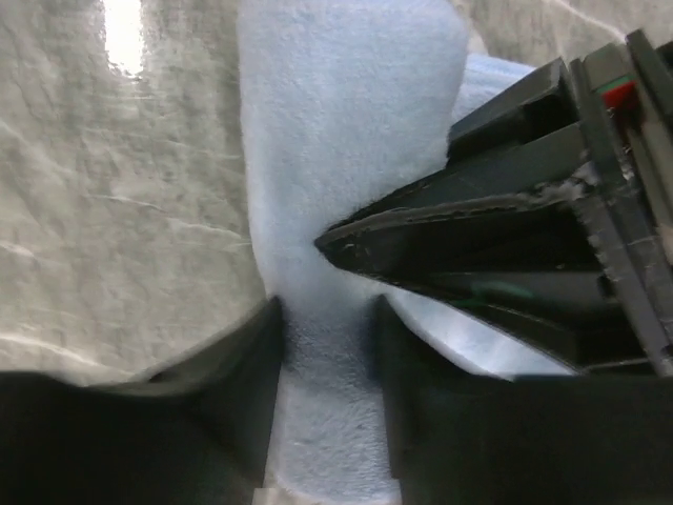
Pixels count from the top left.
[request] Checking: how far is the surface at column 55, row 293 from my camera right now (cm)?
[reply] about 15.5 centimeters
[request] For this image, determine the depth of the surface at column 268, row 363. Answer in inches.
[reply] about 4.4 inches
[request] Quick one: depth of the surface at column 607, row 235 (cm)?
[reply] about 7.9 centimeters
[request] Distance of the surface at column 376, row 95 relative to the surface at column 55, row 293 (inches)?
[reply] about 5.5 inches
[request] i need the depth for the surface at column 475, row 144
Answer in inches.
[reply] about 4.6 inches
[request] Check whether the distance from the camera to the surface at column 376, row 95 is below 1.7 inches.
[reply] no
